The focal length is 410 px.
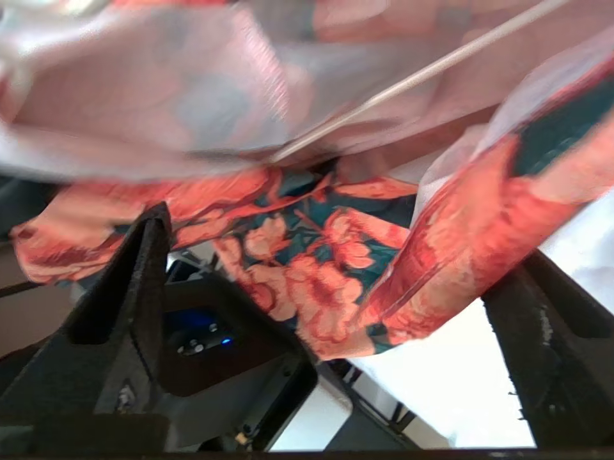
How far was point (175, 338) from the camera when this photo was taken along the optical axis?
0.448 metres

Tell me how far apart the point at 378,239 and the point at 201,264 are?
289mm

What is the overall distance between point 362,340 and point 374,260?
8.6 cm

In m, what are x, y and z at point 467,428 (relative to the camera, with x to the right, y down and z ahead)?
(0.149, 0.185, 0.388)

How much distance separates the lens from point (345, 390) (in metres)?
0.502

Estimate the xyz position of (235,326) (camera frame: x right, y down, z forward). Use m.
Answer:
(-0.088, 0.118, 0.503)

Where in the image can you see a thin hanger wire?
[423, 75]

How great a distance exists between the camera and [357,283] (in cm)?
42.9

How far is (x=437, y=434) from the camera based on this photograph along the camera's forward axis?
41.3cm

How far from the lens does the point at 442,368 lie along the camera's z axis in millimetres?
400

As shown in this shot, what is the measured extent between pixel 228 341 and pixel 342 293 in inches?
5.42

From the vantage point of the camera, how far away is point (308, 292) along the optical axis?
0.466 m

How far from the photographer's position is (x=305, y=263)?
0.461 m

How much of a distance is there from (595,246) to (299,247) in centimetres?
26.6

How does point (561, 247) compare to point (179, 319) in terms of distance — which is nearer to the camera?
point (561, 247)

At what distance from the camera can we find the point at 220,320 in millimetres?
504
